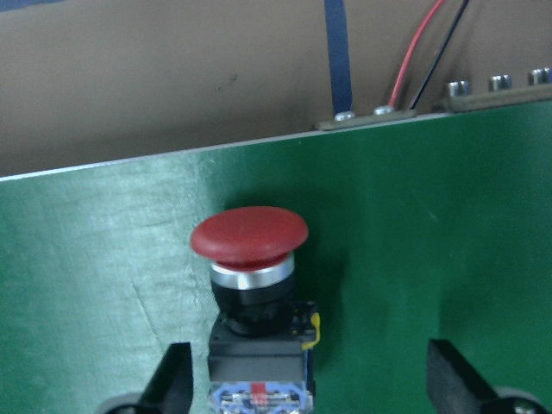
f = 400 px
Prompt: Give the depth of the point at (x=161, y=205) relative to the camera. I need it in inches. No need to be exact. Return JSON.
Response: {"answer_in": 6}

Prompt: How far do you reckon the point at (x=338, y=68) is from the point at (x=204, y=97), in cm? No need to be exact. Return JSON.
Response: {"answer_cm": 7}

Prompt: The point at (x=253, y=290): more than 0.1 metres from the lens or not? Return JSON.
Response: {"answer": true}

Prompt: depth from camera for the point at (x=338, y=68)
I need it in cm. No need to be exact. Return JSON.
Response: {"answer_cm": 21}

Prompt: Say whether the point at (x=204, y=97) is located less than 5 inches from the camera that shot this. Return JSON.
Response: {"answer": false}

